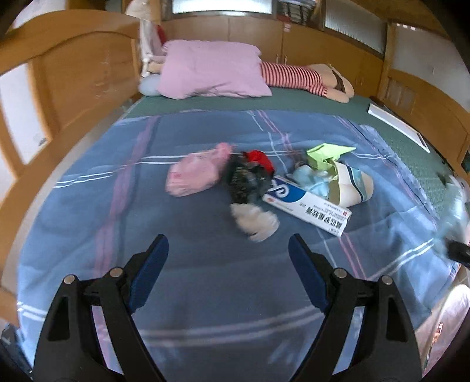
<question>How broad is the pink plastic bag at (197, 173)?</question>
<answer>About 6.3 centimeters.</answer>
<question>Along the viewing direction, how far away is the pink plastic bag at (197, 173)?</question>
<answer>Somewhere near 27.6 centimeters.</answer>
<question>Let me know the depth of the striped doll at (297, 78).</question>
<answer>Roughly 81.7 centimeters.</answer>
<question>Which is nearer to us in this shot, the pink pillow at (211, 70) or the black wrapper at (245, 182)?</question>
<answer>The black wrapper, it seems.</answer>
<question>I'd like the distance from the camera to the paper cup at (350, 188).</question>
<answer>Around 25.3 centimeters.</answer>
